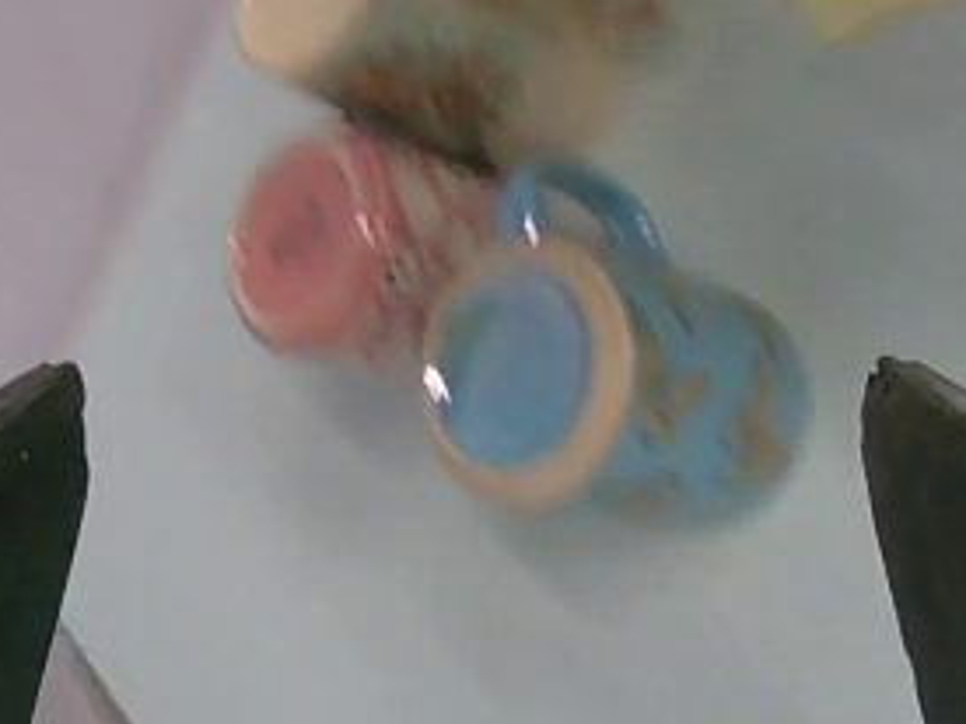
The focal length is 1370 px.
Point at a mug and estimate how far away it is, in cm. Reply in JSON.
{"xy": [600, 375], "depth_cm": 39.5}
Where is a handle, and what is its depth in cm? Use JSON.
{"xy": [575, 183], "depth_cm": 49.2}
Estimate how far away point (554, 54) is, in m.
0.525
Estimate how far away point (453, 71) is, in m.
0.499
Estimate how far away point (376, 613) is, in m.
0.589
